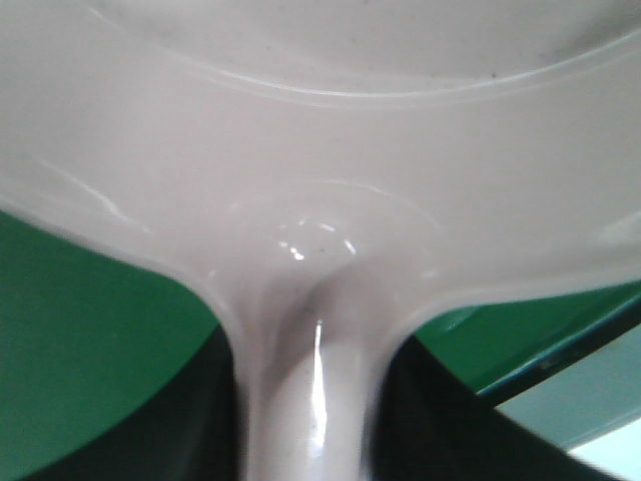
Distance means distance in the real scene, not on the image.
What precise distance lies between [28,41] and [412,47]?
8.7cm

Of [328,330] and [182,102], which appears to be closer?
[328,330]

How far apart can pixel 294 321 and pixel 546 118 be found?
0.073m

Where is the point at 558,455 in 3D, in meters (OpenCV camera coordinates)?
(0.033, 0.031, 0.065)

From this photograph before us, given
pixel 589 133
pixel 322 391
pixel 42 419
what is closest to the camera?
pixel 322 391

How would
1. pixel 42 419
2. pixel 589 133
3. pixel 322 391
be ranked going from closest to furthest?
pixel 322 391 < pixel 589 133 < pixel 42 419

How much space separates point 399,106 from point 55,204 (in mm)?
113

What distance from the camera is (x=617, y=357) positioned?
18.8 cm

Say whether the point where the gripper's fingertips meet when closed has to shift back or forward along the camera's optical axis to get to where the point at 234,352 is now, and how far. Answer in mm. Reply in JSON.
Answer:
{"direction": "back", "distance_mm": 20}

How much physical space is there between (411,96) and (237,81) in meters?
0.042

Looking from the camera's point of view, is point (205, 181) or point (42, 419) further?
point (42, 419)

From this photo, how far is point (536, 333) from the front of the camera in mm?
207

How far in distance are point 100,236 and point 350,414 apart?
10.7 cm

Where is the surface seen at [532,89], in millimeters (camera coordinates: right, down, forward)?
(51, -29, 112)

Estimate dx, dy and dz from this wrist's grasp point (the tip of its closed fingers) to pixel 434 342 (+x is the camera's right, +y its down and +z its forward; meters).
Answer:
(0.056, 0.024, 0.097)

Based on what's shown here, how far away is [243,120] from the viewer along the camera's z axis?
0.392 feet

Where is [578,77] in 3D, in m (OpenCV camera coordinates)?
(0.060, -0.031, 0.110)

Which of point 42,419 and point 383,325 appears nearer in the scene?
point 383,325

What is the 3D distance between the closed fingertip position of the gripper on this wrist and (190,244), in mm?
37

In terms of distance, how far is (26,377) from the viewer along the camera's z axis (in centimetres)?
26.1

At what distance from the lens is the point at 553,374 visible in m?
0.205

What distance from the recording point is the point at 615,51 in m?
0.106

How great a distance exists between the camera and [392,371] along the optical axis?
0.100 meters

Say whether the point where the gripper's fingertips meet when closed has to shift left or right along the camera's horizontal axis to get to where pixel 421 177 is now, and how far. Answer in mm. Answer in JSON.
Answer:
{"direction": "right", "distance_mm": 26}

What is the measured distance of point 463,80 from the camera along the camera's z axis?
4.50 inches

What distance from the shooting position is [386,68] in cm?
11.6

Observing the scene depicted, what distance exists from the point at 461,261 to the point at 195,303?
0.126m
